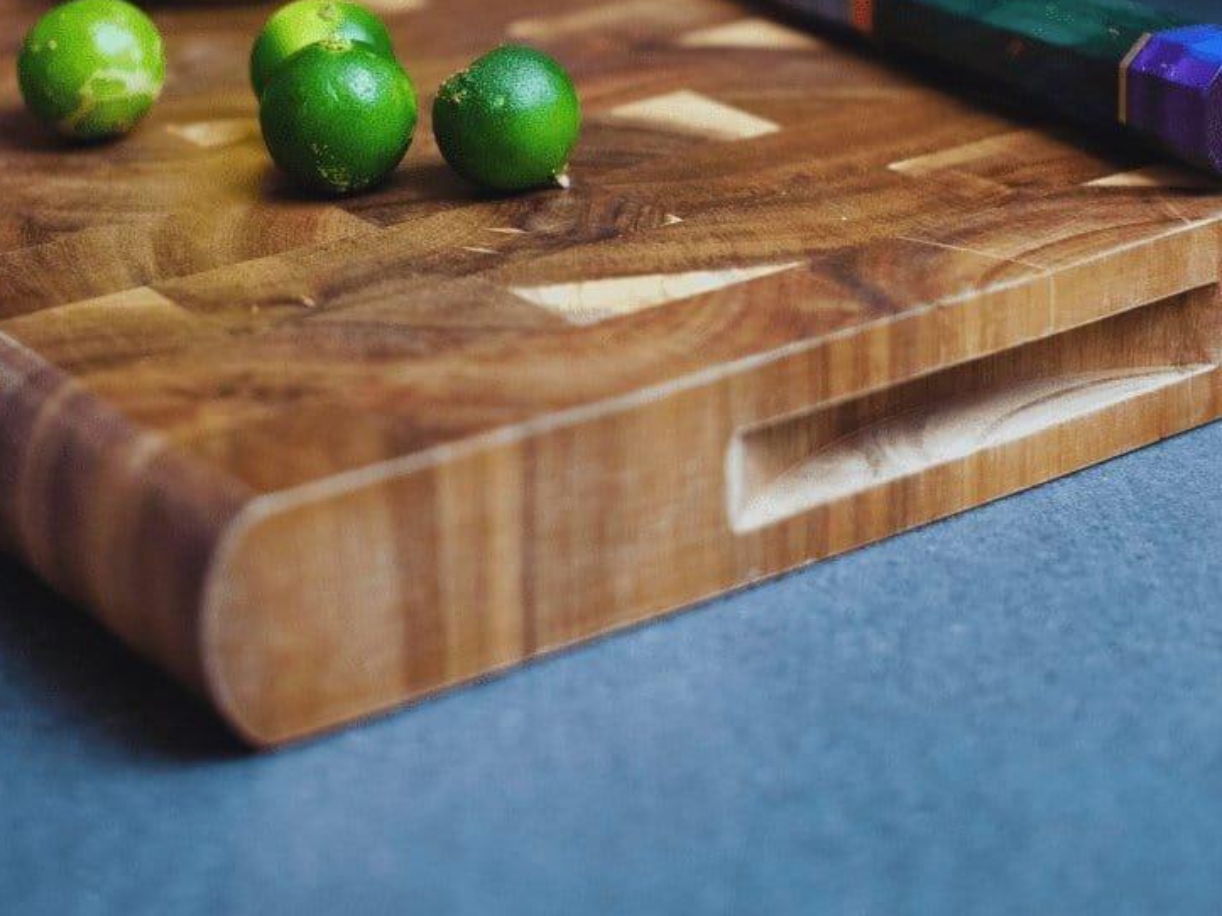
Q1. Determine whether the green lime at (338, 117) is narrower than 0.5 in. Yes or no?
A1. no

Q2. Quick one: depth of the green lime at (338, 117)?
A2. ~63 cm

